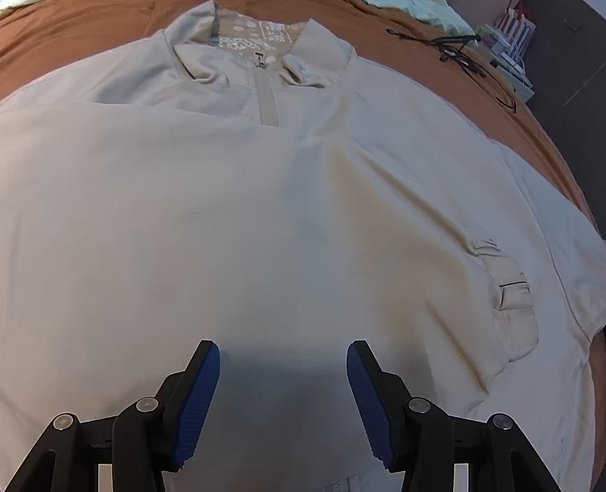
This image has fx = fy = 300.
large beige jacket in frame: yep
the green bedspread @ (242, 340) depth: no green bedspread in view
